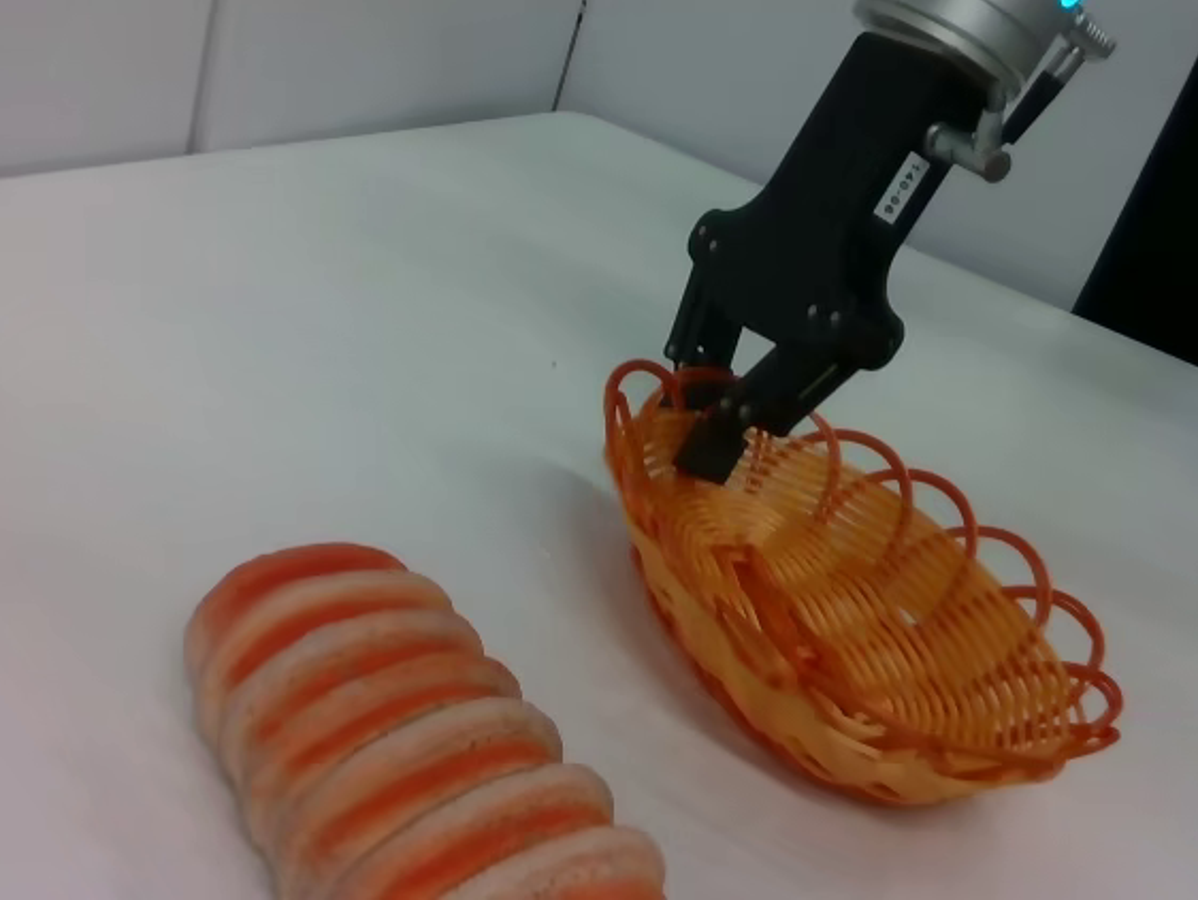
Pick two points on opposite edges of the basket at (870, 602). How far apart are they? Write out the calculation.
Real size ≈ 16.0 cm
Edges: (604, 414), (1056, 771)
Apparent size = √((1056 − 604)² + (771 − 414)²) = 576 px
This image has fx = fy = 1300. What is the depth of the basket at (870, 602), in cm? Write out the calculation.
Distance = focal length × real size / apparent size = 1300 × 16.0 / 576 = 36.1 cm
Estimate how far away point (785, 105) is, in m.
0.873
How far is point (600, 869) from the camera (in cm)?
22.6
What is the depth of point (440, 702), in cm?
24.9
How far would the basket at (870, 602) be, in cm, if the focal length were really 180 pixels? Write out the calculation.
Distance = focal length × real size / apparent size = 180 × 16.0 / 576 = 5.0 cm
